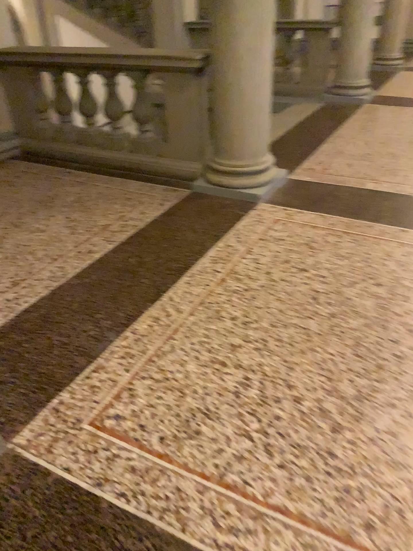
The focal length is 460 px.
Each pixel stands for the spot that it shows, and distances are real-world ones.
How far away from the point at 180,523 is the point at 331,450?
1.68 ft

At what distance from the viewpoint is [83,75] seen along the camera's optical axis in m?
3.67

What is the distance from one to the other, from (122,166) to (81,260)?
147 cm

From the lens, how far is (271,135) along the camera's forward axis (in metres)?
4.40

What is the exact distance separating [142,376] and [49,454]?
0.42m

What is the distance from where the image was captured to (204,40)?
115 inches

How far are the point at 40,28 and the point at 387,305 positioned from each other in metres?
3.60

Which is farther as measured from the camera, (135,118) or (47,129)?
(47,129)

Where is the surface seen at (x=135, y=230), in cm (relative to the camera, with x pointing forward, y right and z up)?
(284, -43, 24)

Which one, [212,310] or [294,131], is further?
[294,131]

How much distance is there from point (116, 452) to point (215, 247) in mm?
1378

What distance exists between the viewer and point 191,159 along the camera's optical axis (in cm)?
342

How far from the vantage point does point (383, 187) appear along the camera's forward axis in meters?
3.31

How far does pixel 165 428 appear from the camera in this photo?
1.53 metres

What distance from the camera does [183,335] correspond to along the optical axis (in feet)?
6.37

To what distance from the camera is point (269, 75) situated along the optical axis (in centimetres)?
283

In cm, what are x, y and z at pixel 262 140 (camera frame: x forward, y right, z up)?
(301, 37, 85)

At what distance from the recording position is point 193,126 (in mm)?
3289

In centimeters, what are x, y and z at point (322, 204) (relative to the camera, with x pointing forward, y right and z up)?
(307, 78, 43)

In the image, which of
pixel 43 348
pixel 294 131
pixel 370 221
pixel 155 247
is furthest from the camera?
pixel 294 131

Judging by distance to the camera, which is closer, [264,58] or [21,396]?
[21,396]

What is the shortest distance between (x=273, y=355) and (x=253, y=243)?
933 mm

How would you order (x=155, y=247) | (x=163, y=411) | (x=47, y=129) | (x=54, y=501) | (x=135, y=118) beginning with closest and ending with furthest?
(x=54, y=501) → (x=163, y=411) → (x=155, y=247) → (x=135, y=118) → (x=47, y=129)
